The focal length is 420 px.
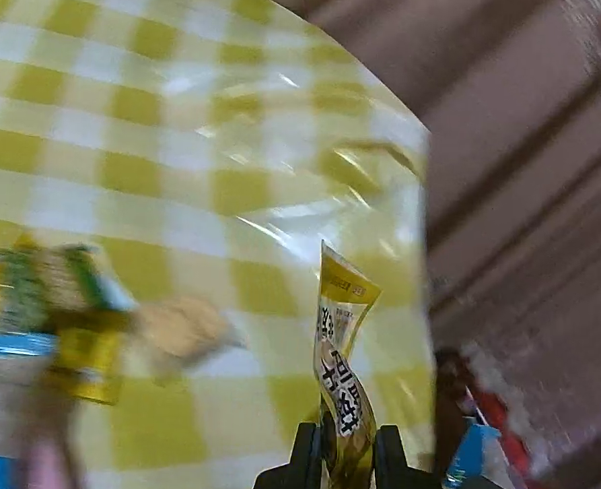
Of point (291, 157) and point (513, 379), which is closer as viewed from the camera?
point (291, 157)

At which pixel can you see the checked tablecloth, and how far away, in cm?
(83, 85), 34.9 cm

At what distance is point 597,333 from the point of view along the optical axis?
1.153m

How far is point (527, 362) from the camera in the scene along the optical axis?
4.437 feet

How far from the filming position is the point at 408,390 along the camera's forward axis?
31.5 cm

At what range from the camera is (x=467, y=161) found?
2.480ft

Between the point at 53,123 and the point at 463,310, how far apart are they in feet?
3.955

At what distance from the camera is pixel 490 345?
1485mm

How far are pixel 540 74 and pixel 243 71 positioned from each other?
54.2 centimetres

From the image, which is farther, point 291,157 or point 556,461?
point 556,461

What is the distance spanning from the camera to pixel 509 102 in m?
0.669

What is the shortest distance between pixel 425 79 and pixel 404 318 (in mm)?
480

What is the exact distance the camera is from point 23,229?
0.225 m

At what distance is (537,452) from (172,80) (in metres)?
1.649

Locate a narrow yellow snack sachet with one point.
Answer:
(341, 362)

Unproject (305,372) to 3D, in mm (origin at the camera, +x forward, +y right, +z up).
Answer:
(282, 3, -89)

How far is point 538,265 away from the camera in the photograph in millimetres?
1129

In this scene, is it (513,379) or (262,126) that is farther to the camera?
(513,379)

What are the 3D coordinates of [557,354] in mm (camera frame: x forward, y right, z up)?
(1267, 937, -370)
